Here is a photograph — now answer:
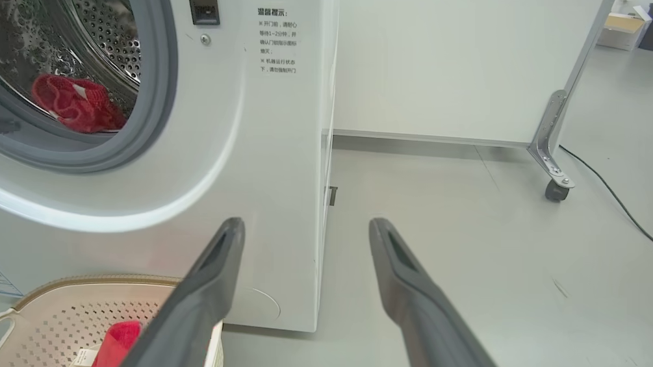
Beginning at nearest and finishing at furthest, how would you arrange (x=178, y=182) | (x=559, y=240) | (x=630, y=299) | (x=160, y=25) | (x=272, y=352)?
(x=160, y=25) < (x=178, y=182) < (x=272, y=352) < (x=630, y=299) < (x=559, y=240)

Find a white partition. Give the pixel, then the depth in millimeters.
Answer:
[449, 50], 746 millimeters

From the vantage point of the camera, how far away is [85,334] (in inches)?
15.64

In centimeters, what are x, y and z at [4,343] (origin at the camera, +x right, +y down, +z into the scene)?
(-36.4, 18.2, 30.5)

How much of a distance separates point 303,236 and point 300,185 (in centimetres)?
6.5

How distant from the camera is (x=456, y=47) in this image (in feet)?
2.434

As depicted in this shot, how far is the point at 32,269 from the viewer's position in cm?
39.2

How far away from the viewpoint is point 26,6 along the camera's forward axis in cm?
42.1

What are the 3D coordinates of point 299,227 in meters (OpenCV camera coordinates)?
(-0.028, 0.044, 0.320)

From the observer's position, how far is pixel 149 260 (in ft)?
1.187

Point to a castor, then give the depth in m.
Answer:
(556, 191), 0.773 m

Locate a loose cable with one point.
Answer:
[626, 211]

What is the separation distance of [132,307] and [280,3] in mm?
404

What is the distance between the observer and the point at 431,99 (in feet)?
2.692

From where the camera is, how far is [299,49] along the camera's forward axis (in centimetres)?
22.1

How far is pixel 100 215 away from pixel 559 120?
0.972 metres

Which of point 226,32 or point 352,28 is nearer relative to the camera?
point 226,32

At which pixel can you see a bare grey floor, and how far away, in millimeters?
(496, 256), 633 millimeters

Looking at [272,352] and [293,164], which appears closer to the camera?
[293,164]

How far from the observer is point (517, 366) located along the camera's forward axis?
459mm

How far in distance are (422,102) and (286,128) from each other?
651 mm

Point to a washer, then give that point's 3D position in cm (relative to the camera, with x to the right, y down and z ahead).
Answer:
[275, 159], at (-4.5, -2.1, 27.4)
